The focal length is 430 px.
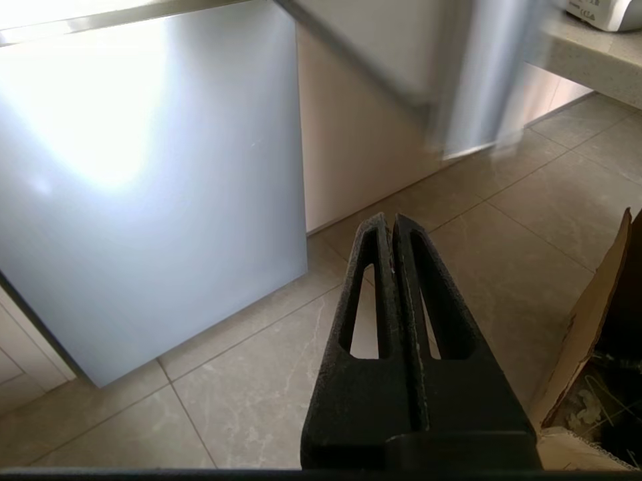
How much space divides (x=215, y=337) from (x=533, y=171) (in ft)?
4.36

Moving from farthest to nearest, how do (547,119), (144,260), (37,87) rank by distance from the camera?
(547,119)
(144,260)
(37,87)

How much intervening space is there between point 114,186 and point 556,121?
1887mm

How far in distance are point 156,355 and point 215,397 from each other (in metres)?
0.19

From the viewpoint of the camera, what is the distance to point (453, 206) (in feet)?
5.02

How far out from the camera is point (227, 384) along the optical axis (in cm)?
109.1

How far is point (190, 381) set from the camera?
43.36 inches

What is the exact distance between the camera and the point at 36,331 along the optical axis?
0.97m

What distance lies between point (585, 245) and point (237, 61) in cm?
122.1

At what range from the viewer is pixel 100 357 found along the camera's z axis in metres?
1.01

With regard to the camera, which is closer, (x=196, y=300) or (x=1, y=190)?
(x=1, y=190)

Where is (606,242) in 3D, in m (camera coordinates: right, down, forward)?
(0.953, 0.007, 1.369)

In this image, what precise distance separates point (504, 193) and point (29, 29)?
144.1cm

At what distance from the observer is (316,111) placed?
1066 millimetres

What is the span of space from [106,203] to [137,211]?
0.193ft

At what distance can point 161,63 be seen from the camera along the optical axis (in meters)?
0.72

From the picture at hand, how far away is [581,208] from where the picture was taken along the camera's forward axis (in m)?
1.50

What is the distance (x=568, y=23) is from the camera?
0.51 meters

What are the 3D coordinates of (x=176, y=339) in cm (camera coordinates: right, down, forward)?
(-36.4, 24.9, 112.4)

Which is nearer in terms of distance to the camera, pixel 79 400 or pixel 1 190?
pixel 1 190

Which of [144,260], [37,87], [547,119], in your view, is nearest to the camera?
[37,87]

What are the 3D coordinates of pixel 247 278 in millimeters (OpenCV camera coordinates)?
(-191, 99, 1147)

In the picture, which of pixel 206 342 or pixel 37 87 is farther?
pixel 206 342
